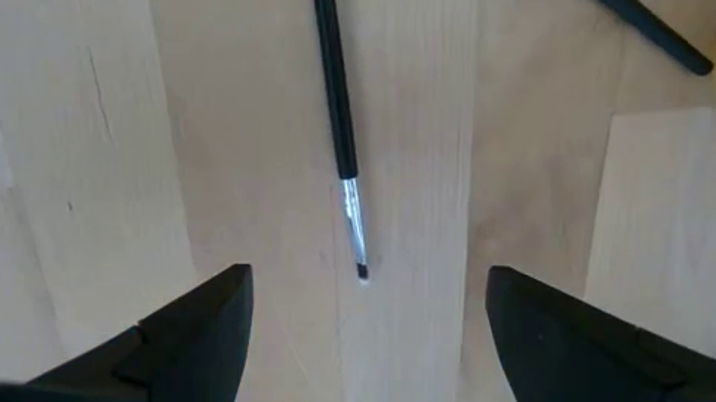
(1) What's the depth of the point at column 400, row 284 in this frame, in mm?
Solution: 168
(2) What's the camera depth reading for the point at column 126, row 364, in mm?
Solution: 61
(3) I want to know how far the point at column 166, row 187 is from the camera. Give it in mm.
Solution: 143
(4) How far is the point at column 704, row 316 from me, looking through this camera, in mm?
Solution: 198
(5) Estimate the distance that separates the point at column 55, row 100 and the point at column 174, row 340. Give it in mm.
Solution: 96
